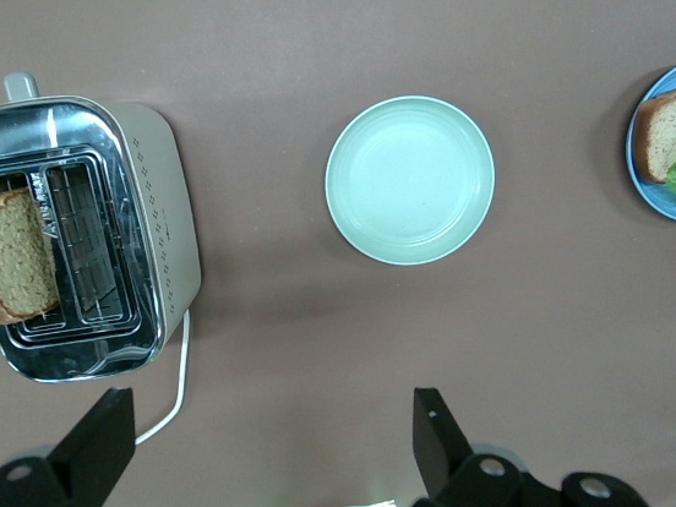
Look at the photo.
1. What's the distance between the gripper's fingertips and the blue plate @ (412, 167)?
About 17.5 in.
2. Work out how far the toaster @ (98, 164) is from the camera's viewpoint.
About 15.4 in.
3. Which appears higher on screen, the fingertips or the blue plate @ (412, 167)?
The blue plate @ (412, 167).
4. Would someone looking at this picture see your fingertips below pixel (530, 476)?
No.
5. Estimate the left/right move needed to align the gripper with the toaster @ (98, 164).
6.3 in to the left.
